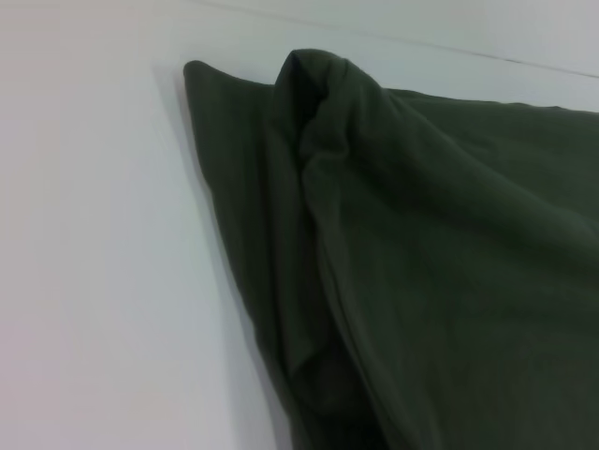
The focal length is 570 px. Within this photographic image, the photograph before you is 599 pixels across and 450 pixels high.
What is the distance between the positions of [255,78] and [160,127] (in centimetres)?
6.4

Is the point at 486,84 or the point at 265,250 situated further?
the point at 486,84

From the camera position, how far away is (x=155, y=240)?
0.724 ft

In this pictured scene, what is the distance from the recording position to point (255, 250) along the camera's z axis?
235 mm

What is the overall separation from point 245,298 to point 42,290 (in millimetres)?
72

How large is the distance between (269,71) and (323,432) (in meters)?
0.180

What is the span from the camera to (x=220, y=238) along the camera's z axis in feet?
0.766

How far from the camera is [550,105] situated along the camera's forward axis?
0.400m

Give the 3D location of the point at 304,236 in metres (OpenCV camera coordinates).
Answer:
(0.005, 0.004, 0.241)

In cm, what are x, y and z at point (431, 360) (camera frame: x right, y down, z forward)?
(6.0, 5.7, 24.6)

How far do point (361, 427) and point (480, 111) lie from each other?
21.6 cm

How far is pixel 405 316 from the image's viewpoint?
25.0cm

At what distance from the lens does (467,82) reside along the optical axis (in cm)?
37.0

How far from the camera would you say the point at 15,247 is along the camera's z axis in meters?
0.198

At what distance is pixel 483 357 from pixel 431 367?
28 millimetres

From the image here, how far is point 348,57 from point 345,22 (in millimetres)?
28

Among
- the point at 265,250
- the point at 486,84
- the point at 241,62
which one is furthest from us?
the point at 486,84

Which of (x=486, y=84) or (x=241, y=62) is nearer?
(x=241, y=62)

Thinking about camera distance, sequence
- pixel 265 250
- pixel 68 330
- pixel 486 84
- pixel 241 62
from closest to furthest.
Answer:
pixel 68 330 → pixel 265 250 → pixel 241 62 → pixel 486 84

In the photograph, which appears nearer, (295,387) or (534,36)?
(295,387)

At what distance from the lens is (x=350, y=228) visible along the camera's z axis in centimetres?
25.6

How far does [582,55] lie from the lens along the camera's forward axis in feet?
1.505

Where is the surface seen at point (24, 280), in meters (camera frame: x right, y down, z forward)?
(-0.090, 0.018, 0.193)
